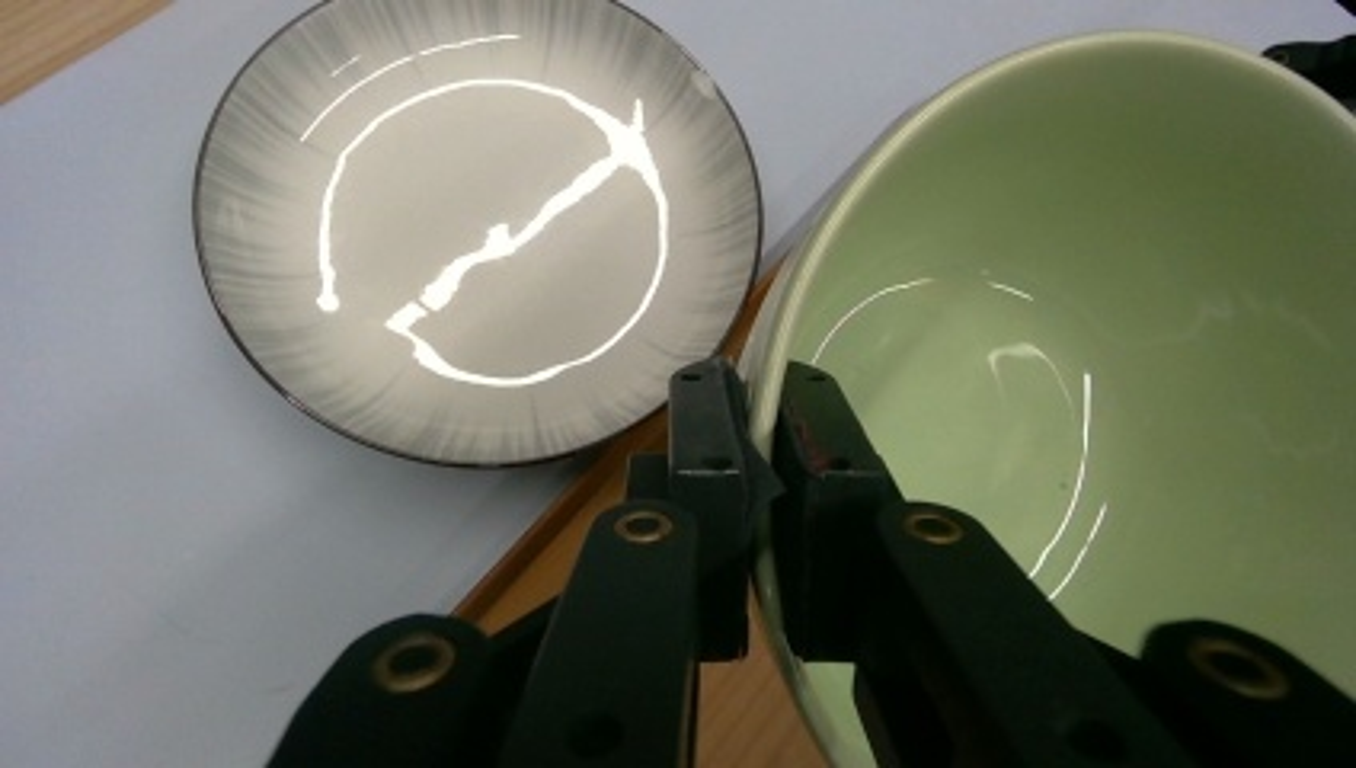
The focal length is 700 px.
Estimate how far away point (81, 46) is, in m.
0.251
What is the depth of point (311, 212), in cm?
23.8
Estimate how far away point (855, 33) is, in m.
0.309
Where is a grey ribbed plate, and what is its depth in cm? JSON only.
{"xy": [481, 225], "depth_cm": 25.1}
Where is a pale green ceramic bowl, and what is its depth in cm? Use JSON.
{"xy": [1104, 398], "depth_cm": 17.1}
